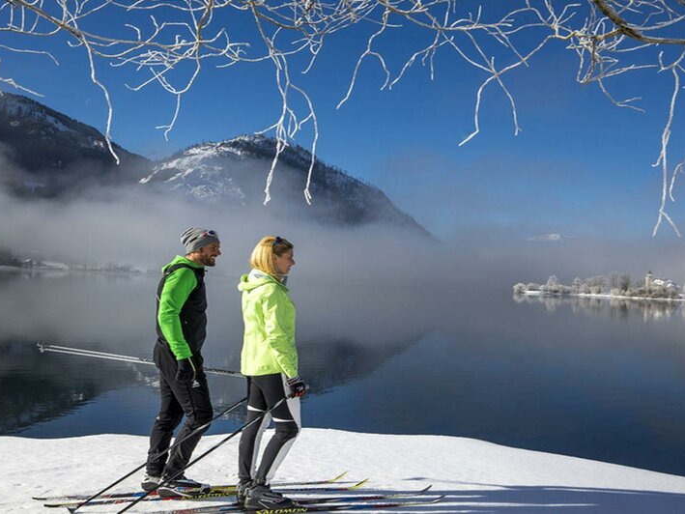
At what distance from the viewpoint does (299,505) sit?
4.04m

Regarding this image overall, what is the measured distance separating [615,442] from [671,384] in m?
14.5

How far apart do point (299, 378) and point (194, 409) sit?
0.87m

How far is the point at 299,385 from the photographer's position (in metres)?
3.79

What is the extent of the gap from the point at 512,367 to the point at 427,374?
6.29 metres

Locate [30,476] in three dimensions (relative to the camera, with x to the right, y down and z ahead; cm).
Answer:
(-274, 193, 481)

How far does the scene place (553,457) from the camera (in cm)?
657

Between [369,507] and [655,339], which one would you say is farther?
[655,339]

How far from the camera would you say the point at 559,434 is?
1730cm

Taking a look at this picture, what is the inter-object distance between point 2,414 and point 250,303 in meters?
19.9

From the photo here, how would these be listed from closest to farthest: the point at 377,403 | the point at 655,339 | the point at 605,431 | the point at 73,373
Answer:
the point at 605,431 < the point at 377,403 < the point at 73,373 < the point at 655,339

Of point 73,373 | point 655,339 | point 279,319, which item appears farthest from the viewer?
point 655,339

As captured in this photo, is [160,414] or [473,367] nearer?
[160,414]

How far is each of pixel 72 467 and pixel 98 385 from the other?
21133 mm

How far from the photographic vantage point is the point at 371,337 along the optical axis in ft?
157

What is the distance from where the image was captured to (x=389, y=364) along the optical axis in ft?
109

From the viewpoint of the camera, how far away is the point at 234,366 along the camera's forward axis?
29822 mm

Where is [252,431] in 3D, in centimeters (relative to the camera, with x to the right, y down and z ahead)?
(-66, 130, 402)

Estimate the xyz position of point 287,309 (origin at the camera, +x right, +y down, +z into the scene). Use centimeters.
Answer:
(-39, 38, 385)

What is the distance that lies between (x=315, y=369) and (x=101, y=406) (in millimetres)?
12460

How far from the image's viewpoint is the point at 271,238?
401cm

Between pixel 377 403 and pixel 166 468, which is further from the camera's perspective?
pixel 377 403

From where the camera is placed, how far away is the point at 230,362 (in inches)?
1204
